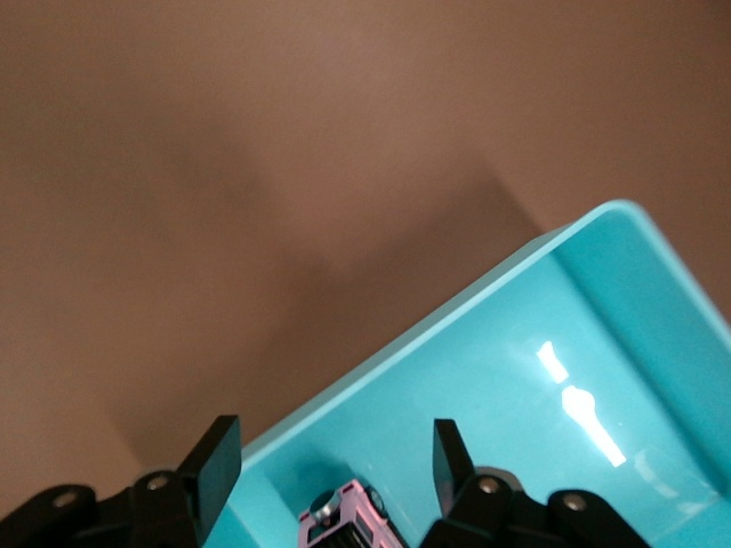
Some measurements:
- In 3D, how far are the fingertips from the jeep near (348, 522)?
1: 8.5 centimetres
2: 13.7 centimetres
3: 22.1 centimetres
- 2
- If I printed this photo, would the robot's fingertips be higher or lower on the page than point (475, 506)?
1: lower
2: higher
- 2
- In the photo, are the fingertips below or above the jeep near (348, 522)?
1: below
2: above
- 2
